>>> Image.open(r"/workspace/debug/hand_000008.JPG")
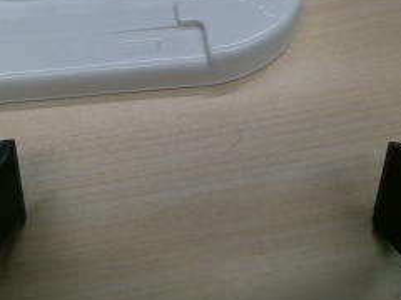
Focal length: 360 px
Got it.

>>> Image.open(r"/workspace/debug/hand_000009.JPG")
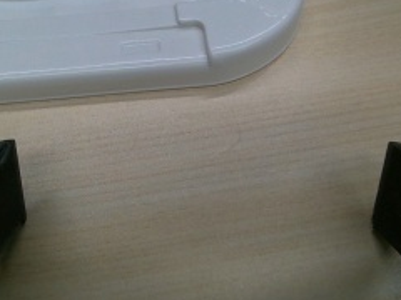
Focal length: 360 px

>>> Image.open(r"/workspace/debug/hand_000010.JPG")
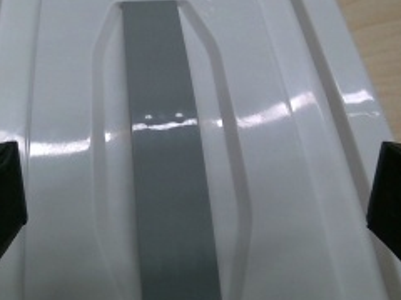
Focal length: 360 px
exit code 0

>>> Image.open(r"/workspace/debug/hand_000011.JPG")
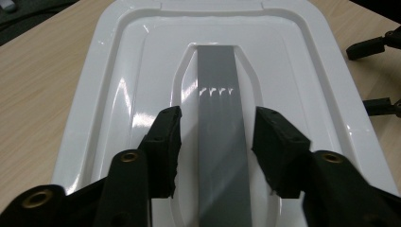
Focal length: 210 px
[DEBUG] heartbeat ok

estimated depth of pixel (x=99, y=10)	34.6 centimeters
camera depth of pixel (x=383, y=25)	34.0 centimeters
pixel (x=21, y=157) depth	23.8 centimeters
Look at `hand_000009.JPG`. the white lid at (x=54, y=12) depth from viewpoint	12.0 centimeters
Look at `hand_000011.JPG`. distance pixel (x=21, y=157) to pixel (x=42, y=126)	4.1 centimeters
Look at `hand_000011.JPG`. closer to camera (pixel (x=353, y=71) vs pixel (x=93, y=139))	Pixel (x=93, y=139)
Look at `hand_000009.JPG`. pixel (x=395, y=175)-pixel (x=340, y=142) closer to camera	Pixel (x=395, y=175)
